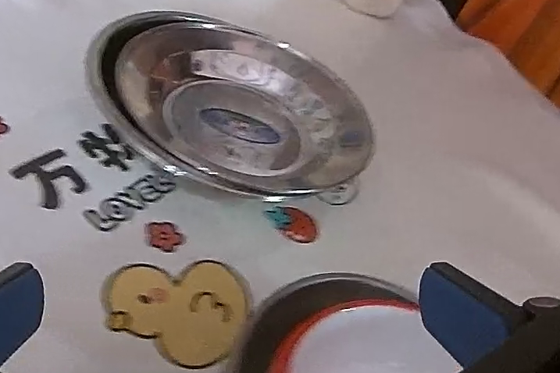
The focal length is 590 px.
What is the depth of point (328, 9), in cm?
57.6
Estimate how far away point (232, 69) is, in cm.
38.5
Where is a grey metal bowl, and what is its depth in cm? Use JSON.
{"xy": [240, 106], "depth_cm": 37.0}
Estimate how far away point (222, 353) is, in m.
0.241
